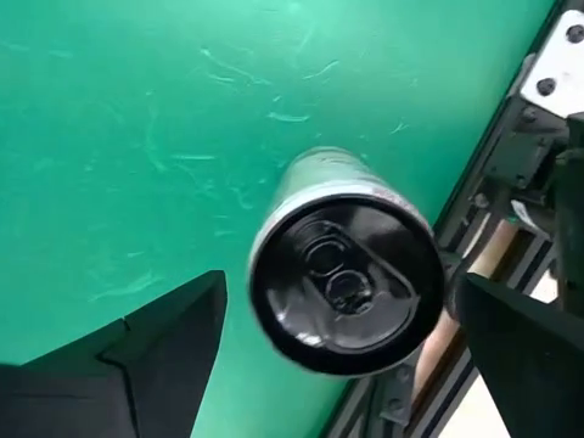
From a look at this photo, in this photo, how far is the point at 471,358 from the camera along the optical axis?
24.0cm

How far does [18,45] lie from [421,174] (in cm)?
24.9

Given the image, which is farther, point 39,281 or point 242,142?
point 39,281

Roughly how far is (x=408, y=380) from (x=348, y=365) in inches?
6.29

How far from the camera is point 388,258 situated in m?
0.10

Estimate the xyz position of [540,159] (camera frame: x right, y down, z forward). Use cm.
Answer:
(11.8, -2.8, 18.1)

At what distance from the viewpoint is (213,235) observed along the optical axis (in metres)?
0.26

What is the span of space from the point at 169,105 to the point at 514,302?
213 mm

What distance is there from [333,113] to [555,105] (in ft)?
0.38

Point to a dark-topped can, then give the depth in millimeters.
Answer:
[344, 292], 95 millimeters

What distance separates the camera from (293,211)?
9.4 cm

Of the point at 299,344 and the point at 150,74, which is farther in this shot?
the point at 150,74

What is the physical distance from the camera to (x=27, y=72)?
0.780 ft

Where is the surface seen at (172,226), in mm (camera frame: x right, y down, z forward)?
(-77, 5, 257)

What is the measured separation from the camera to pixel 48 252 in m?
0.27

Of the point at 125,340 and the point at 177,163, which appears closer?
the point at 125,340

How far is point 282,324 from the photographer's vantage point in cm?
9.9

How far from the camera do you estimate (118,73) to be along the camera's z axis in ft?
0.77
